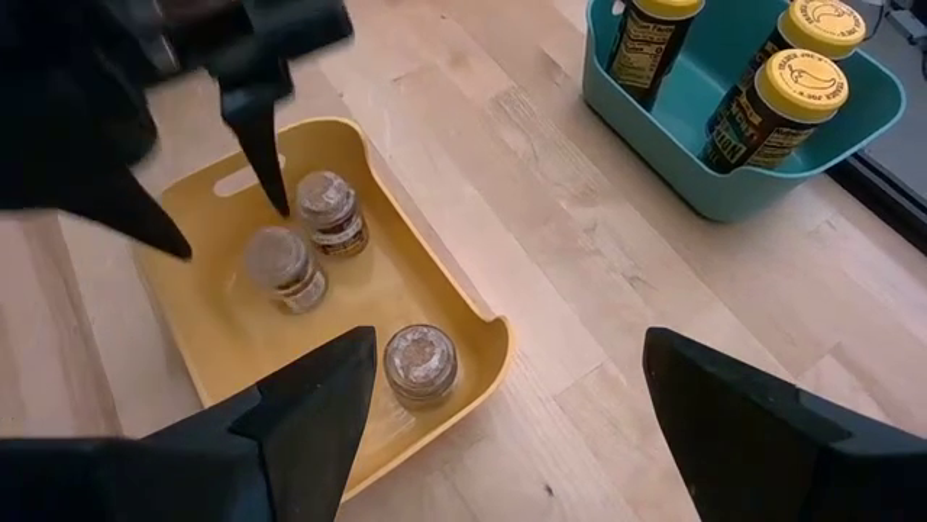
### What's the gripper-frame vertical offset between the gripper's line and the yellow-lidded jars at pixel 784,108? [cm]
Up 4.5cm

### How far to the side of the end effector does the yellow-lidded jars at pixel 784,108 lie? [cm]
Right 17.5cm

### Where along the depth axis is the yellow-lidded jars at pixel 784,108, counting from the camera? [cm]
27.4cm

